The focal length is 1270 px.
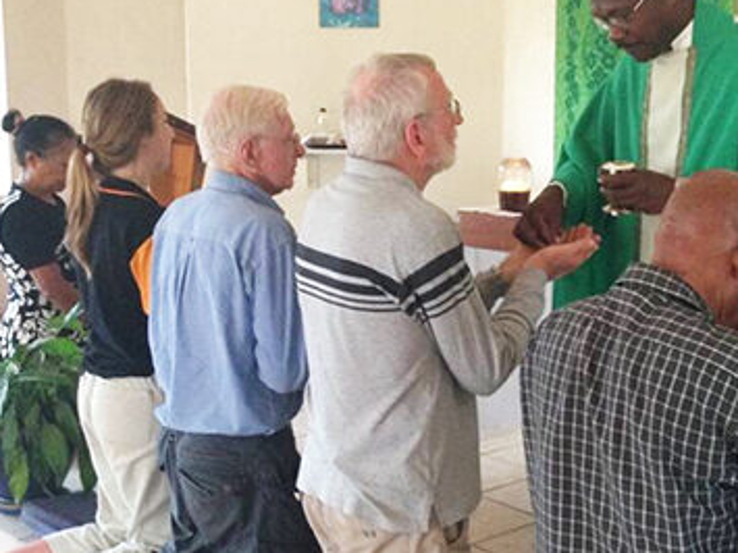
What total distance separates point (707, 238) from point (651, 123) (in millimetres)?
981

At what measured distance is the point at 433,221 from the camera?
1.98 m

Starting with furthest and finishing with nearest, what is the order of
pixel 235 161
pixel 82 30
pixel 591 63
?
pixel 82 30 → pixel 591 63 → pixel 235 161

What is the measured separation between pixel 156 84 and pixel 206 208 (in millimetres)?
6052

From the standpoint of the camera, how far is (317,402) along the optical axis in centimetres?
209

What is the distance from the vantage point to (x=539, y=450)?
5.54 ft

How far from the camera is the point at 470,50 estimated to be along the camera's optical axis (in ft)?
22.5

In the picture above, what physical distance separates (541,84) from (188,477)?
4.58 m

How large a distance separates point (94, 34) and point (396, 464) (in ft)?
22.1

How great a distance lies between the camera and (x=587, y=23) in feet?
20.8

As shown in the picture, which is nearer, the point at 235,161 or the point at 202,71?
the point at 235,161

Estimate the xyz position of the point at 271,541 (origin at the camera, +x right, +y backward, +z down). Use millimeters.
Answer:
(-186, -2507, 513)

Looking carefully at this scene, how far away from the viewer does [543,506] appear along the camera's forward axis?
1.69 meters

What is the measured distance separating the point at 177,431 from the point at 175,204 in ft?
1.47

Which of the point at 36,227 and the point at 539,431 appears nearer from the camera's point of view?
the point at 539,431

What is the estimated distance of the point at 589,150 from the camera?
2.67 meters

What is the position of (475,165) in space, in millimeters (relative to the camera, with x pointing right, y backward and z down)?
(588, -7007, -618)

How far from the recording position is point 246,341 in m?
2.44

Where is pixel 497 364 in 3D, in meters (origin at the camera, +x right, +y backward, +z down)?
(0.20, -2.01, 0.14)

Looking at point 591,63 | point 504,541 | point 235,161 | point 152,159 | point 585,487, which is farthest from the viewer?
point 591,63

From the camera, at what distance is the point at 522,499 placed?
398 centimetres

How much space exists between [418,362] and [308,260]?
24 cm
